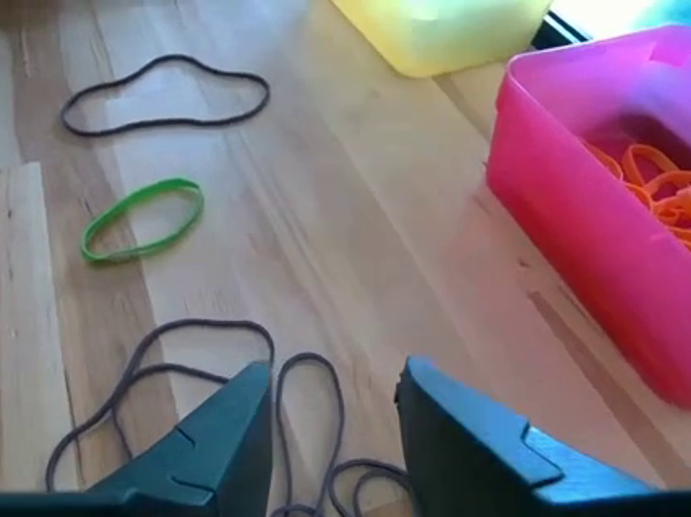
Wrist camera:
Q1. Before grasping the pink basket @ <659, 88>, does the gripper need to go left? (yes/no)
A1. No.

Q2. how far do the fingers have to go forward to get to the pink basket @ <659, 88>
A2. The pink basket @ <659, 88>: 0.232 m.

